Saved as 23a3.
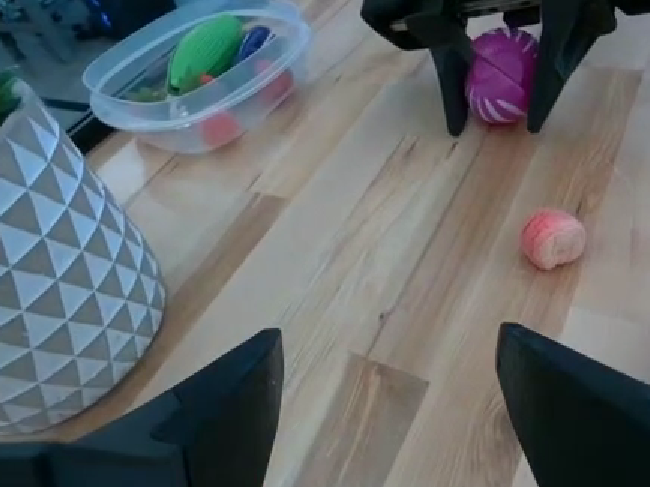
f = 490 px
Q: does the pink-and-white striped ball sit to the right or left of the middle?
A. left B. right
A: B
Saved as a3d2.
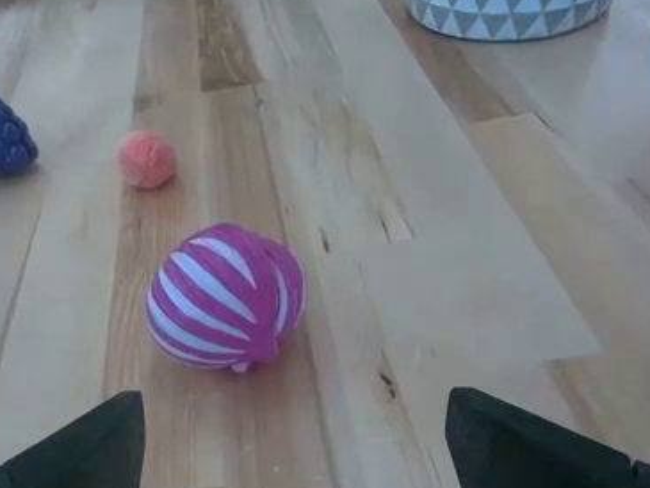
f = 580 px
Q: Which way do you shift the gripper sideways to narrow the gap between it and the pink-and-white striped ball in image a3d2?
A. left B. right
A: A
